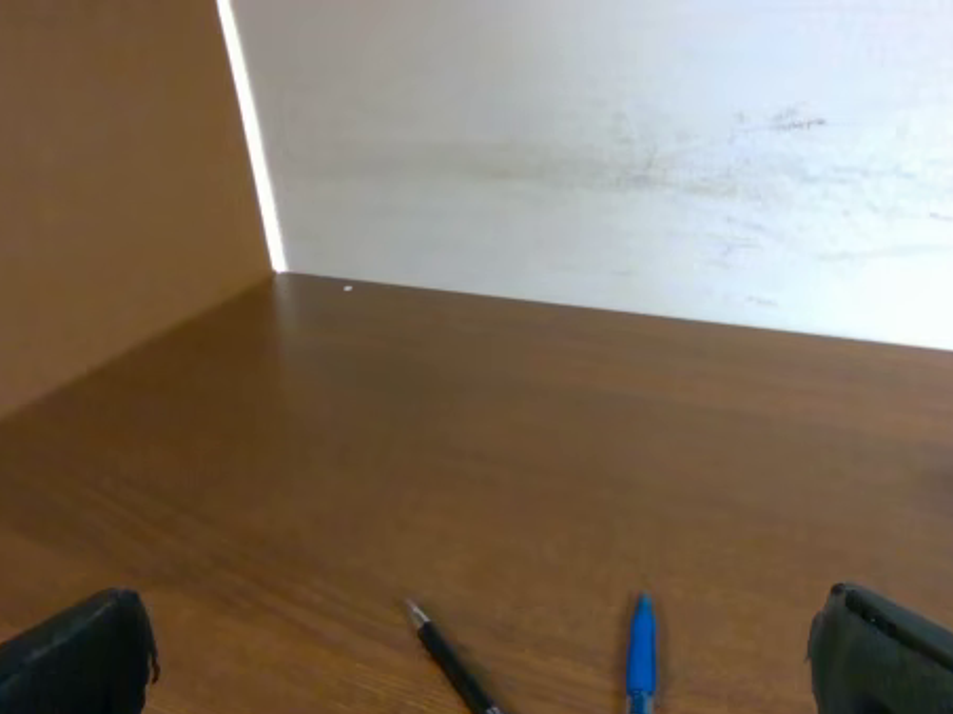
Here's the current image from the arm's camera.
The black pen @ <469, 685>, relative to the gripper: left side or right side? Left.
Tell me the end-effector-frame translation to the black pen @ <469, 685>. 10 mm to the left / 169 mm down / 130 mm forward.
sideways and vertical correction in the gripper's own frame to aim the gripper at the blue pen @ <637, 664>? 61 mm to the right / 161 mm down.
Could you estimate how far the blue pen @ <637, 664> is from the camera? 286 mm.
